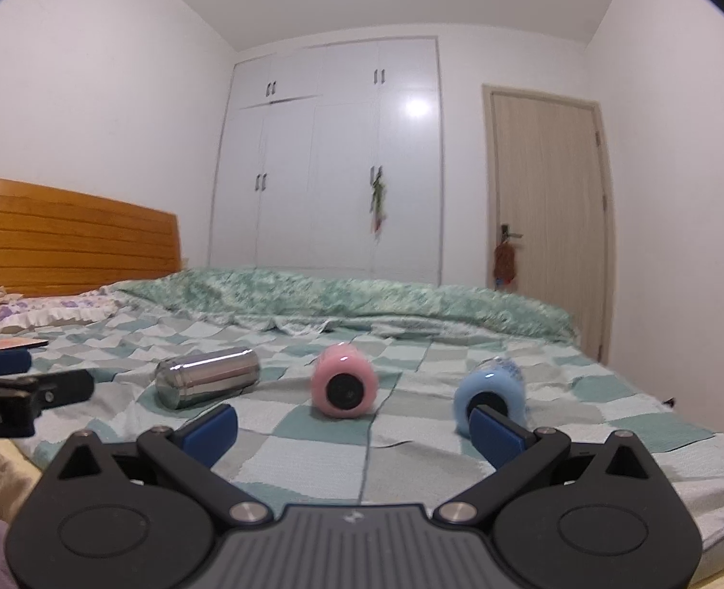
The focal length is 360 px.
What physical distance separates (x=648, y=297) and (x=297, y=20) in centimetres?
323.8

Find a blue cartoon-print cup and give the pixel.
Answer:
(491,397)

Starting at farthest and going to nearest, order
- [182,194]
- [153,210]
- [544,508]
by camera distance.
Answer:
[182,194]
[153,210]
[544,508]

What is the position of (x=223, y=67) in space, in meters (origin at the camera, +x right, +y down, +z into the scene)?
(-1.185, -2.017, 2.485)

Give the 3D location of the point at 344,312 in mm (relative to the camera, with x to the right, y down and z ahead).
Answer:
(-56, 55, 1132)

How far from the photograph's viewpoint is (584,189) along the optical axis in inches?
81.03

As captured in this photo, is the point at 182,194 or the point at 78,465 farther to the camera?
the point at 182,194

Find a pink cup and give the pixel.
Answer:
(344, 387)

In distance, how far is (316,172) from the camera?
2.45m

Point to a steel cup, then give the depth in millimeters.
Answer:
(208, 376), 425 millimeters

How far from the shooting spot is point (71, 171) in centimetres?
131.4

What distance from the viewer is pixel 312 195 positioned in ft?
8.05

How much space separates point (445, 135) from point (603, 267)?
142.3 cm

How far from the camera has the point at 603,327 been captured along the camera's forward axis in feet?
6.67

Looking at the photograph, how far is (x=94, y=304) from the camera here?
1.06 meters

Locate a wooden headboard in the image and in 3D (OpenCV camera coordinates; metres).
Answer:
(71, 246), at (-1.396, -0.269, 1.287)

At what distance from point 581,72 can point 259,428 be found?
123.96 inches

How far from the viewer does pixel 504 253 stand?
7.058 feet

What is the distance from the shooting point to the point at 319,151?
2.44 metres

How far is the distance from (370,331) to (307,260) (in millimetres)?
1512

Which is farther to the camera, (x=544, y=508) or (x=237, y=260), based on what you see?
(x=237, y=260)
